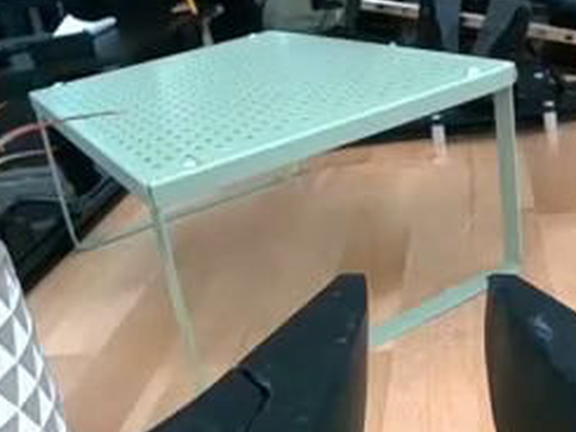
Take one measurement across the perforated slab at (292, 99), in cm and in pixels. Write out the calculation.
Actual size ≈ 22.8 cm
Endpoints: (84, 153), (465, 56)
Size in pixels = √((465 − 84)² + (153 − 56)²) = 393 px
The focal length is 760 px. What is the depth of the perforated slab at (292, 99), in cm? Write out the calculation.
Depth = focal length × actual size ÷ size in pixels = 760 × 22.8 ÷ 393 = 44.1 cm
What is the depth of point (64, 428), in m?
0.347
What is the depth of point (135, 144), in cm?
40.9
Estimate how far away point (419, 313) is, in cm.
45.2
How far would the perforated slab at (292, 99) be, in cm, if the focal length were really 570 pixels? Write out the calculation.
Depth = focal length × actual size ÷ size in pixels = 570 × 22.8 ÷ 393 = 33.1 cm
